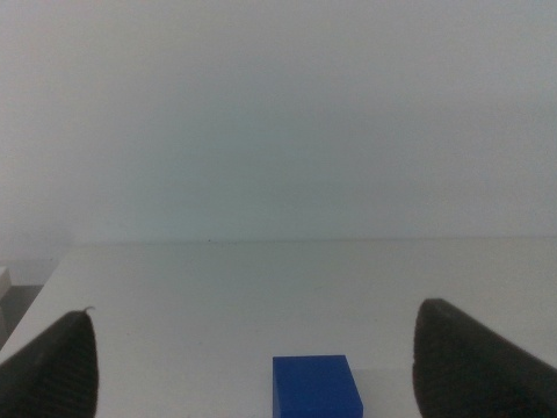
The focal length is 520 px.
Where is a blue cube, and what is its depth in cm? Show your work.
Pixel: (316, 394)
Edges: (274, 386), (355, 386)
Span in the image = 355 - 274 = 81 px
Actual span: about 5.2 cm
Depth = focal length * actual span / span in the image = 520 * 5.2 / 81 = 33.4 cm
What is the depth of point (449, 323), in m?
0.101
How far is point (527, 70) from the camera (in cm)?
57.6
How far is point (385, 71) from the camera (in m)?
0.577
